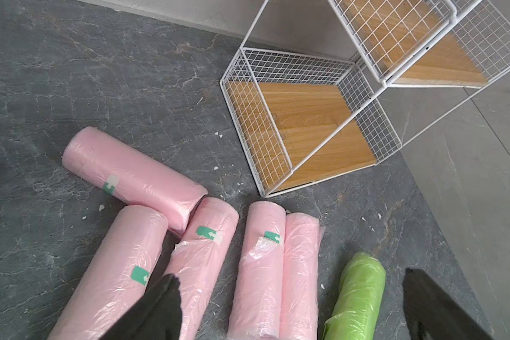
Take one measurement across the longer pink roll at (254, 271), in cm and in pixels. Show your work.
True size ≈ 4.9 cm
Edge pixels: (238, 269), (282, 276)
Size in the image = √((282 − 238)² + (276 − 269)²) = 45 px
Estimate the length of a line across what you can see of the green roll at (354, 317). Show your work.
True size ≈ 5.3 cm
Edge pixels: (333, 313), (376, 322)
Size in the image = √((376 − 333)² + (322 − 313)²) = 44 px
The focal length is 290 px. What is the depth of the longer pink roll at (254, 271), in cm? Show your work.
Distance from the camera = focal length × true size ÷ size in the image = 290 × 4.9 ÷ 45 = 31.6 cm
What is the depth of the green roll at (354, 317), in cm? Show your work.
Distance from the camera = focal length × true size ÷ size in the image = 290 × 5.3 ÷ 44 = 34.9 cm
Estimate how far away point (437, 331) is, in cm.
7.5
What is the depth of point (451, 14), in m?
0.216
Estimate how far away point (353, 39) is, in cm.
27.9
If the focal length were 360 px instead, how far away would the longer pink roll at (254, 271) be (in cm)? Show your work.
Distance from the camera = focal length × true size ÷ size in the image = 360 × 4.9 ÷ 45 = 39.2 cm
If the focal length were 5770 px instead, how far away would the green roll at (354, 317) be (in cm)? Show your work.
Distance from the camera = focal length × true size ÷ size in the image = 5770 × 5.3 ÷ 44 = 695.0 cm
